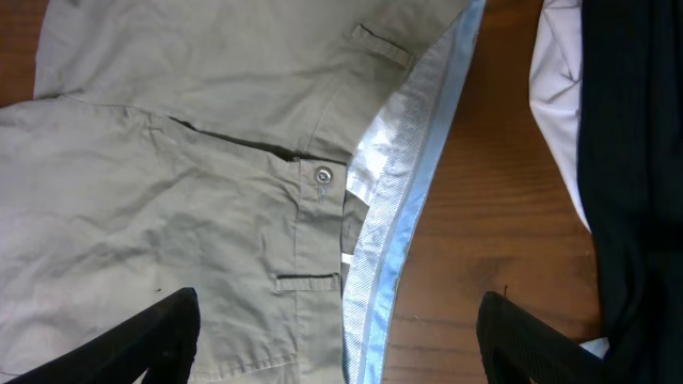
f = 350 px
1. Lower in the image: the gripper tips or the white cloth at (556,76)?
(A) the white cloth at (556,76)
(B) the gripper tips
B
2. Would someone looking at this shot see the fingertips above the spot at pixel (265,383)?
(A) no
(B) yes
B
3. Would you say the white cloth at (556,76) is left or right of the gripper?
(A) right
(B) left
A
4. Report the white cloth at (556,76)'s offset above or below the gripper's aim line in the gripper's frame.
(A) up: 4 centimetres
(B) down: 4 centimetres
A
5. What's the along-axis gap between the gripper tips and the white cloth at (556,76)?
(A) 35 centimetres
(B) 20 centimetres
B
